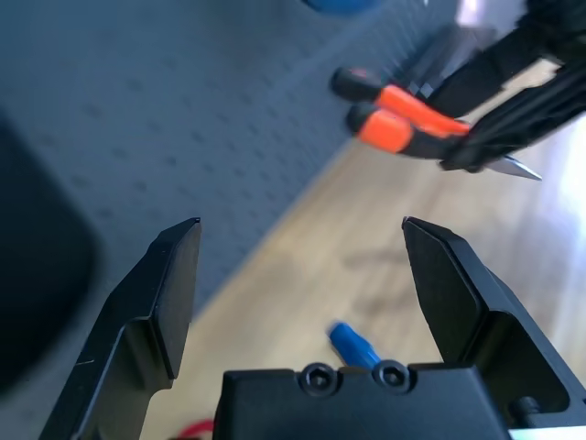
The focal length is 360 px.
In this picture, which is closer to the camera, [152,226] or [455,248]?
[455,248]

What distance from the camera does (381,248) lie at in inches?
13.29

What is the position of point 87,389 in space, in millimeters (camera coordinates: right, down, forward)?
(-37, 30, 65)

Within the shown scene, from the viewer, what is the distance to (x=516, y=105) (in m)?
0.173

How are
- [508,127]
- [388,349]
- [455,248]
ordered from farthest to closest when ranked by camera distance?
[388,349], [508,127], [455,248]

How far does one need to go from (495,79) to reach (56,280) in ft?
0.864

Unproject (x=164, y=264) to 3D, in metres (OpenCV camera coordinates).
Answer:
(-0.034, 0.011, 0.096)

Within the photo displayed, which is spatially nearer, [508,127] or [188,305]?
[188,305]

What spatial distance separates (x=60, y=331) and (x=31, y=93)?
0.125 m

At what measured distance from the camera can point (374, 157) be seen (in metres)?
0.421

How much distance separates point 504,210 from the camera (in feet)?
1.143

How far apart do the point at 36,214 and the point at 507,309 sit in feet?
0.603

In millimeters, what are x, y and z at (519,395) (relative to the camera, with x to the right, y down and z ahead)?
(48, 37, 76)

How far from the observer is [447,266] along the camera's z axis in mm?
98

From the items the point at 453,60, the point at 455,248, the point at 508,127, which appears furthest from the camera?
the point at 453,60

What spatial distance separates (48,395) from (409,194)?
0.339m

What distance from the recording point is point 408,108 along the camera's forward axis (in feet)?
0.660

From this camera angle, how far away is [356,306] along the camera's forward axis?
30.3 centimetres

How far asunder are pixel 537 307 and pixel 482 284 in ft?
0.816

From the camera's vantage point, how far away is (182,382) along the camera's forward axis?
0.902 ft

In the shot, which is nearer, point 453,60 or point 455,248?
point 455,248

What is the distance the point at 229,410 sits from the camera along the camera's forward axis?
2.23 inches

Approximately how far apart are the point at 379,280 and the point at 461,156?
0.154 m
